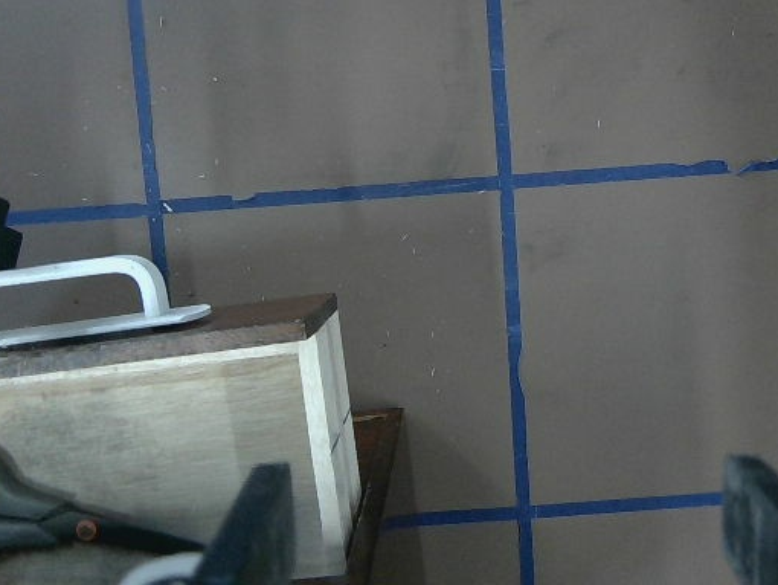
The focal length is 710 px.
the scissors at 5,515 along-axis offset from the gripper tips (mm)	149
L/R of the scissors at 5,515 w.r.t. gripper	left
